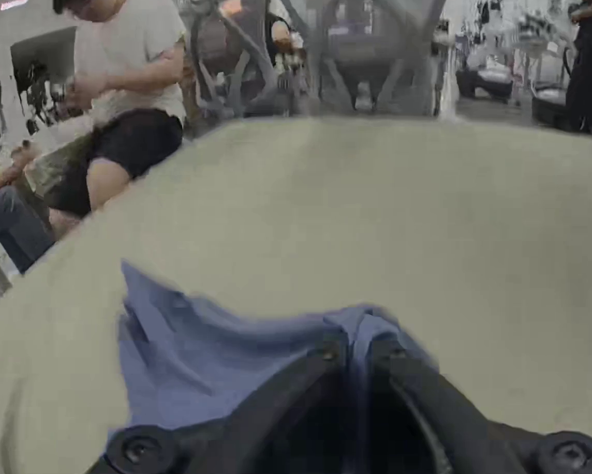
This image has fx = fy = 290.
Q: Give a pixel on any shirt, and its distance along the optical axis in centimetres.
A: (202, 355), 27.7 centimetres
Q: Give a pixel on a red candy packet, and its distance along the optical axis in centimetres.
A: I can't find the red candy packet in this picture.
Q: How far is the spot at pixel (582, 55) from me, looking through this camera, in centimetres? Tell me briefly.
A: About 137.8 centimetres.
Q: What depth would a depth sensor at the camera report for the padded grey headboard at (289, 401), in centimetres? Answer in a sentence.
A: The camera can't see the padded grey headboard from here.
Q: Give the depth of the spot at pixel (204, 167) relative to the camera. Report lengths in centimetres. Tell me briefly.
A: Looks like 71.1 centimetres.
